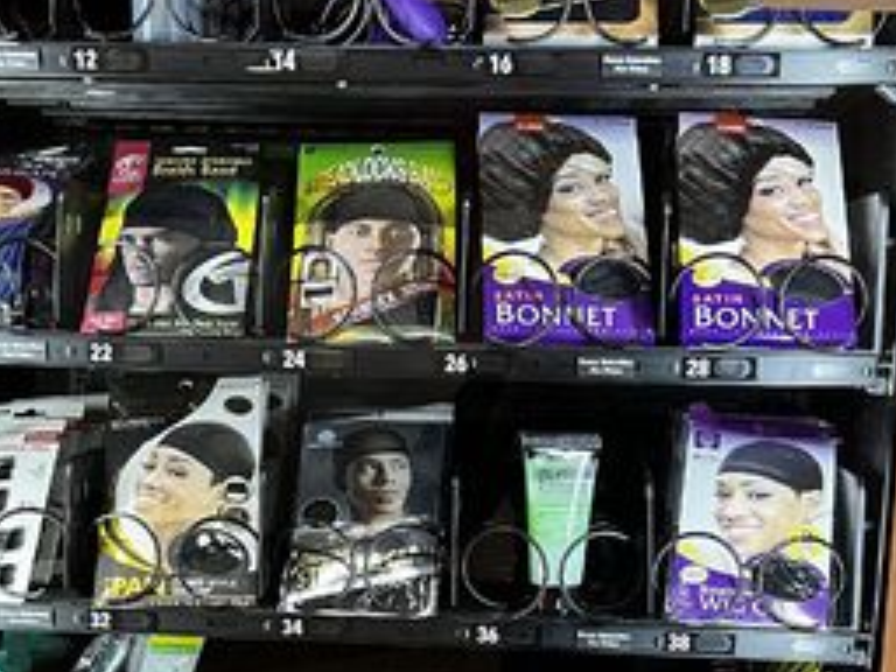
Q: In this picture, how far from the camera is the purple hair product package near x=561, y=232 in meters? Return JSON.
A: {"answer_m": 1.78}
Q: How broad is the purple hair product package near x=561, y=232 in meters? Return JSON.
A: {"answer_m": 0.12}
